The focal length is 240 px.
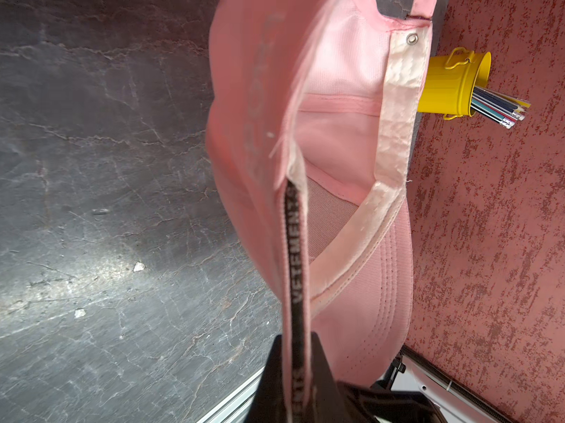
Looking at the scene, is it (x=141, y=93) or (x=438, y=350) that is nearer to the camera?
(x=141, y=93)

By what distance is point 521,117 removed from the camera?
0.37 m

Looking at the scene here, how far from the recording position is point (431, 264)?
0.64 metres

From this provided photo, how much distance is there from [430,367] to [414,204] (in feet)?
1.54

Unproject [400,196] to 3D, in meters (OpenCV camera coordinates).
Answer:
(0.096, -0.011, 0.188)

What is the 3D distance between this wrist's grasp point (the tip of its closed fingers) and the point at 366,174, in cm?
15.5

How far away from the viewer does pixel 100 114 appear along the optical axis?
0.17 meters

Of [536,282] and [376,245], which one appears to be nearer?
[376,245]

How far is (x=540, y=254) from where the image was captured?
471 millimetres

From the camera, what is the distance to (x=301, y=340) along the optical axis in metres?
0.06

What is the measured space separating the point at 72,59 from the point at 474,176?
2.255 ft

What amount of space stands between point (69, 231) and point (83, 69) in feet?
0.33

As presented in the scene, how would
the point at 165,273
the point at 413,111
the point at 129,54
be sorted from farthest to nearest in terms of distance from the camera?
the point at 165,273 → the point at 413,111 → the point at 129,54

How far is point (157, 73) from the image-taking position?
183mm

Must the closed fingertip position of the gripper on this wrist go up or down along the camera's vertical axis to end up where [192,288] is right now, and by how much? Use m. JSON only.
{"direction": "down", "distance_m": 0.026}

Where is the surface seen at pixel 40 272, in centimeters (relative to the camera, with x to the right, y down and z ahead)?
(-16.5, 3.9, 17.3)

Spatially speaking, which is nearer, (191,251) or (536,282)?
(191,251)

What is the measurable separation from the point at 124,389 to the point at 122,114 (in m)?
0.24

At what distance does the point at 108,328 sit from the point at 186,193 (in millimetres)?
127

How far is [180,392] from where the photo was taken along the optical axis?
29.0 centimetres

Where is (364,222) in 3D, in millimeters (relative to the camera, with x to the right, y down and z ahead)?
(64, 8, 181)

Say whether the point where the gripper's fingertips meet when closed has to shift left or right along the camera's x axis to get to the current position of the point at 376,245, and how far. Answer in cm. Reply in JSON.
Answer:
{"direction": "right", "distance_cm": 6.5}

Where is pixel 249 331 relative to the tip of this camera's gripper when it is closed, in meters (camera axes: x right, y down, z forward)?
(-0.052, 0.110, 0.249)

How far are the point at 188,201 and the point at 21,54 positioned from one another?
0.13m

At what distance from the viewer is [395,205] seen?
0.18m

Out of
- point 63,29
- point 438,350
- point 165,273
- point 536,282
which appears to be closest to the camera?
point 63,29

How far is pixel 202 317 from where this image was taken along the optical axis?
0.28 metres
